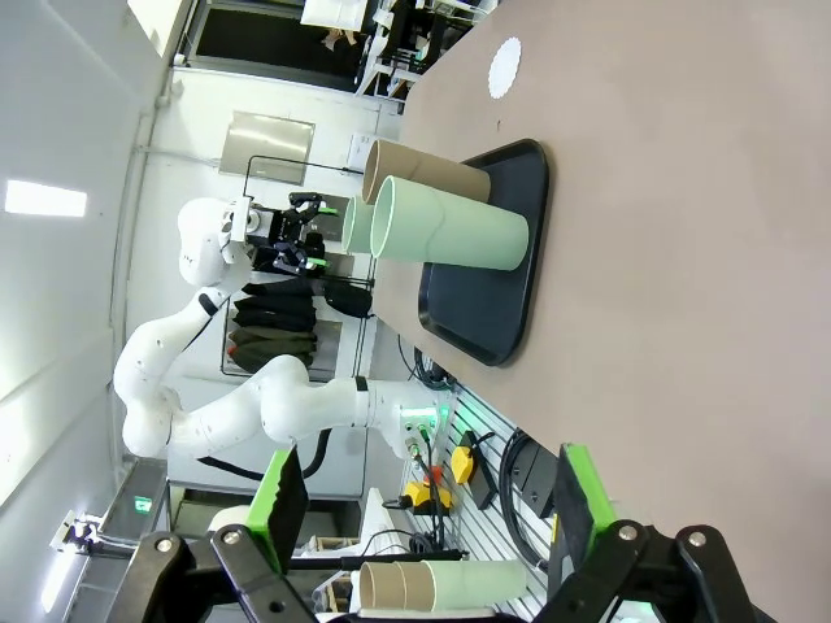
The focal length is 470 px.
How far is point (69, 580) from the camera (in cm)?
227.7
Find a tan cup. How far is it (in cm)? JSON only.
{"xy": [391, 158], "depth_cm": 54.8}
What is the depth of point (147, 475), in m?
4.159
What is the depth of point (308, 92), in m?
4.182
